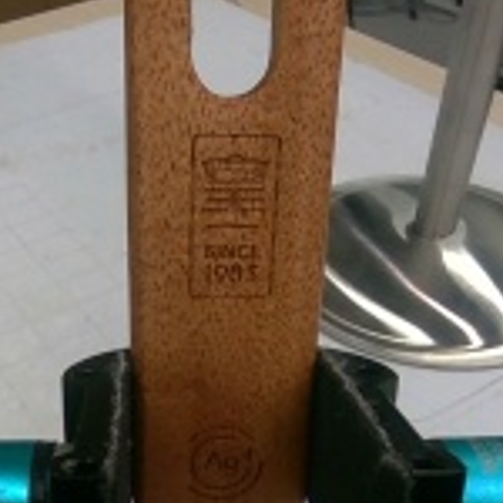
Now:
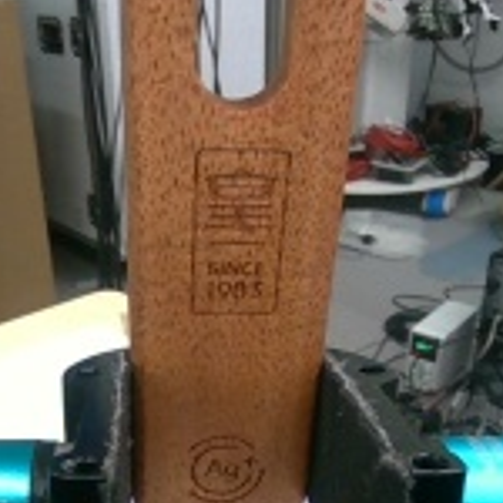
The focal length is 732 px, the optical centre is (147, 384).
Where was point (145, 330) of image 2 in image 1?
moved
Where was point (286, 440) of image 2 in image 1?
moved
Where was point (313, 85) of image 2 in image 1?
moved
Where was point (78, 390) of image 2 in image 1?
on the gripper
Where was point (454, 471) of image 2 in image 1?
on the gripper
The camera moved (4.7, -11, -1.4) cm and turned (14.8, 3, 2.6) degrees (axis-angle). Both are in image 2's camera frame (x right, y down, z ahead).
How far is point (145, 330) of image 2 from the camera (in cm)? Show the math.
Same point in image 1: it moved, so can't triangulate
Estimated depth ≈ 9.0 cm
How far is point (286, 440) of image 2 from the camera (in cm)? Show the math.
Same point in image 1: it moved, so can't triangulate
Estimated depth ≈ 9.4 cm
